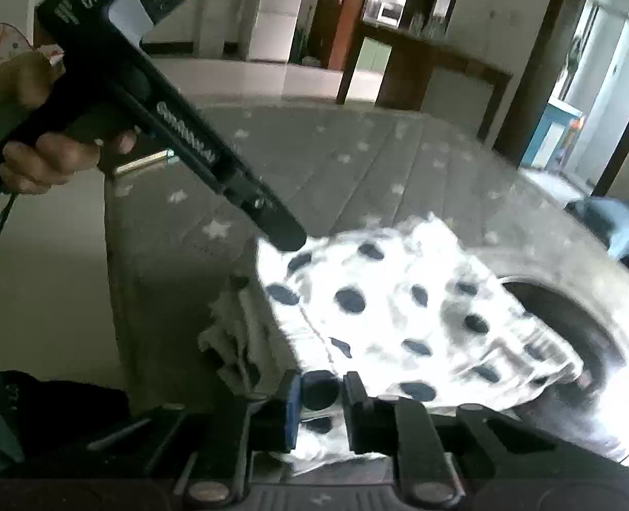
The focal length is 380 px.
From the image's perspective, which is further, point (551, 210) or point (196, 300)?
point (551, 210)

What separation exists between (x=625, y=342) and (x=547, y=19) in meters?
2.42

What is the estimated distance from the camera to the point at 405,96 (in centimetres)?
291.3

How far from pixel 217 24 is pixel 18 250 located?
3.65 m

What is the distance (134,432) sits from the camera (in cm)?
7.4

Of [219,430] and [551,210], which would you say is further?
[551,210]

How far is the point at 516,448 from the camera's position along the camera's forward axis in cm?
6.8

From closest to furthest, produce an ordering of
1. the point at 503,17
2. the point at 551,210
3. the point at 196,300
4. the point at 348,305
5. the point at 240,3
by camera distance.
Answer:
1. the point at 348,305
2. the point at 196,300
3. the point at 551,210
4. the point at 503,17
5. the point at 240,3

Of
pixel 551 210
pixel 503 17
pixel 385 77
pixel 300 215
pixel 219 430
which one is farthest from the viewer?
pixel 385 77

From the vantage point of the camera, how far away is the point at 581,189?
3.25m

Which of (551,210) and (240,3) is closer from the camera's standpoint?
(551,210)

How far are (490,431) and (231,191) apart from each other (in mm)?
140

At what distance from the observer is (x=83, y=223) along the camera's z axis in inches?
53.15

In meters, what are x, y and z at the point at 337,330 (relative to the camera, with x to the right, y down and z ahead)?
(0.013, 0.044, 0.221)

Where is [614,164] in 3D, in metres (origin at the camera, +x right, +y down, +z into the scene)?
(1.647, -0.553, 1.600)

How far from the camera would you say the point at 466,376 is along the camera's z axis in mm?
225

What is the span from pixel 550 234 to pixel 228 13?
440.6 centimetres

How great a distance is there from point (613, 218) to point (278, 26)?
12.704 feet

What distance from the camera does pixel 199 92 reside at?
2987 mm

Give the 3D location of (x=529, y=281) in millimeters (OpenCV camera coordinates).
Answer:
(247, 26, 392)

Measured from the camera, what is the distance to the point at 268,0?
3474 mm

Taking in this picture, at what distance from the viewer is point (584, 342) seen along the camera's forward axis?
334mm

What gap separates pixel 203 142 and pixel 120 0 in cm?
8.7
